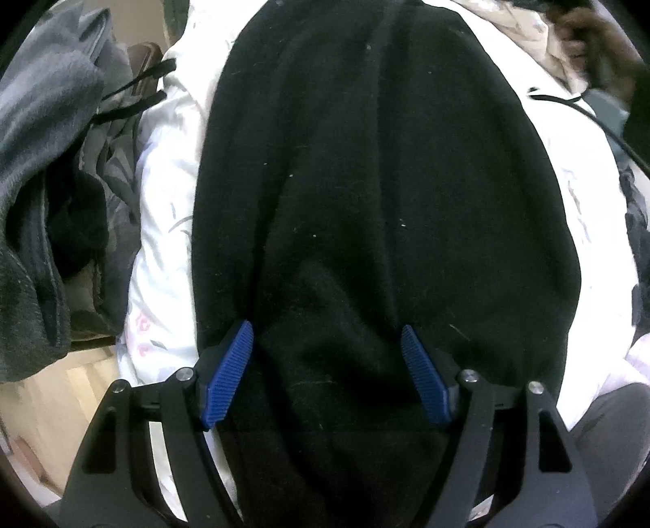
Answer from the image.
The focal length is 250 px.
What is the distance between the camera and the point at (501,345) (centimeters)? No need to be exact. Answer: approx. 13 centimeters
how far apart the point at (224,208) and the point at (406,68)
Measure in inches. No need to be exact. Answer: approx. 7 inches
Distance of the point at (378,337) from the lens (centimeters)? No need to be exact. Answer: approx. 13 centimeters
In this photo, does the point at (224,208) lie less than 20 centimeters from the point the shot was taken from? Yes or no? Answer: yes
